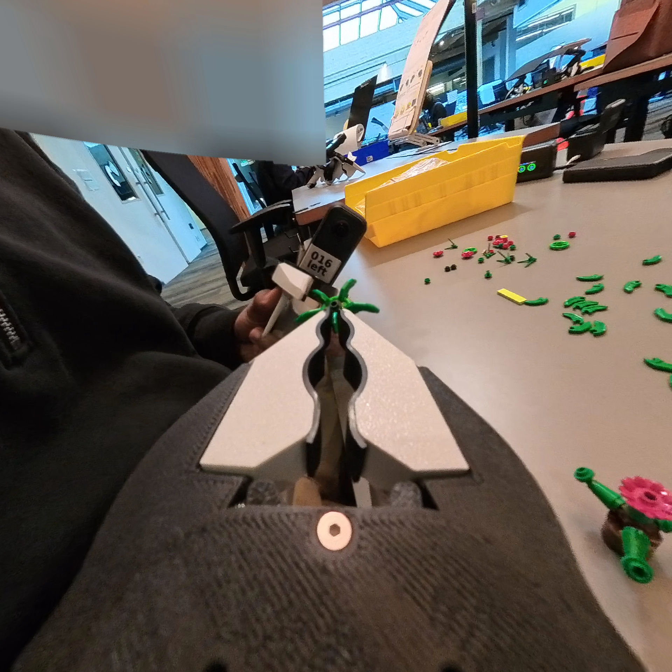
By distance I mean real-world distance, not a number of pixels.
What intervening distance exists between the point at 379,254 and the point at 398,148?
418.7 cm

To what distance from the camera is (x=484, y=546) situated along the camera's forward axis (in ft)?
0.157

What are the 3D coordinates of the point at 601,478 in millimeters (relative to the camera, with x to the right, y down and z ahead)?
(133, 72, 142)

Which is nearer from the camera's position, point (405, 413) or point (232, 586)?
point (232, 586)

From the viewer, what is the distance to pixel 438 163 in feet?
1.934

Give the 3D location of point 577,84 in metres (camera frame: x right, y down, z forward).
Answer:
(1.431, -1.490, 1.672)

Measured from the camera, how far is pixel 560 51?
6.399 ft

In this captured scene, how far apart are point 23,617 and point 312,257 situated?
0.966 feet

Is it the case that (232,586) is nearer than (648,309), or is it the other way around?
(232,586)

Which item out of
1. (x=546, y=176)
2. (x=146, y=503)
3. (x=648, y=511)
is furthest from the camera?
(x=546, y=176)

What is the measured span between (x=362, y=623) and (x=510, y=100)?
10.073 ft

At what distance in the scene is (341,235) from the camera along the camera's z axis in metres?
0.297

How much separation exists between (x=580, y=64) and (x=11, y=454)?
316.3 centimetres

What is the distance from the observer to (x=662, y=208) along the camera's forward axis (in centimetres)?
34.6

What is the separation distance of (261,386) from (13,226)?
221 mm

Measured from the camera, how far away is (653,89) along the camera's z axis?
59.30 inches

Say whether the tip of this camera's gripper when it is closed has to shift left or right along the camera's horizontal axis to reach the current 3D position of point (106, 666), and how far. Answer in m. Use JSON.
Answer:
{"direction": "left", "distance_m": 0.030}

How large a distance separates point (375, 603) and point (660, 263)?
38.5 cm

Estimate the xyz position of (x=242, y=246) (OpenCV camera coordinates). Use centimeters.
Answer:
(-45.1, -43.3, 135.9)

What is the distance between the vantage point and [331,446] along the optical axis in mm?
213

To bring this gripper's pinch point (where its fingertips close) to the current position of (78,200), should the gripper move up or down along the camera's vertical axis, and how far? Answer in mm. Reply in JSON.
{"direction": "up", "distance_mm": 100}

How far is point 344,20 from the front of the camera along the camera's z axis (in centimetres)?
493.3

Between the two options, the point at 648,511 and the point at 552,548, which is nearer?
the point at 552,548

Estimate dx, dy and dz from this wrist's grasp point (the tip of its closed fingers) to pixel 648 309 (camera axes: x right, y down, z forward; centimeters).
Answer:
(24.6, -0.6, 7.0)

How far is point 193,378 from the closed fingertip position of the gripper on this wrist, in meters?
0.165

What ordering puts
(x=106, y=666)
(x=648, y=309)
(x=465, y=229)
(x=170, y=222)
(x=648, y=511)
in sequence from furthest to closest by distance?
(x=170, y=222) > (x=465, y=229) > (x=648, y=309) > (x=648, y=511) > (x=106, y=666)

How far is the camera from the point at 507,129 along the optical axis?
9.034ft
